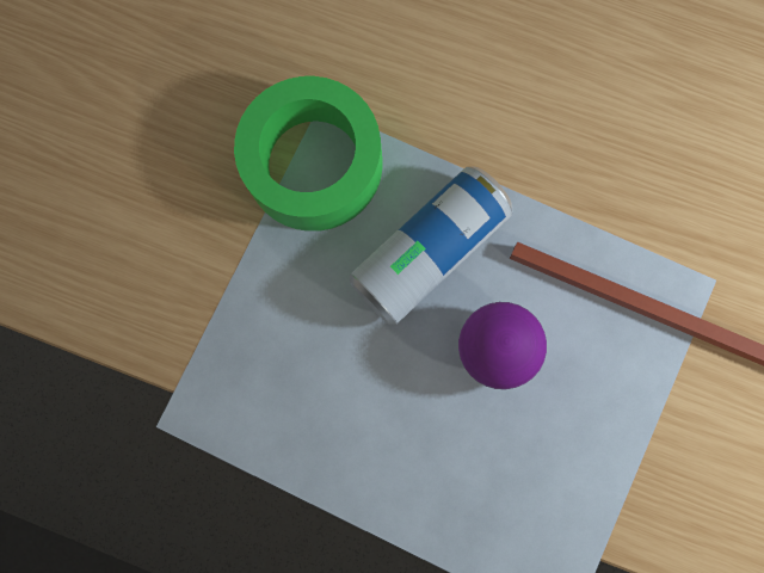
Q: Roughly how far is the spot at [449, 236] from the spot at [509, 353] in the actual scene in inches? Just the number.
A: 3.9
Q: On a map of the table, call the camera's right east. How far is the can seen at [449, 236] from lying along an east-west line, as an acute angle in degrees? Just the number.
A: 43
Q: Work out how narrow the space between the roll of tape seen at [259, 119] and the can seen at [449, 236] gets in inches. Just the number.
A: 1.5
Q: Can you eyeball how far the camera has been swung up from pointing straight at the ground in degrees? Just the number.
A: 10
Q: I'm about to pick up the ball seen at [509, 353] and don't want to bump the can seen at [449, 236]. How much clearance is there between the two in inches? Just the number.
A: 1.4
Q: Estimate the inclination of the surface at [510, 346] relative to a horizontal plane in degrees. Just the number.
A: 8
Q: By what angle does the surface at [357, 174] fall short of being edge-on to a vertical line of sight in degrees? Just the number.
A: 90
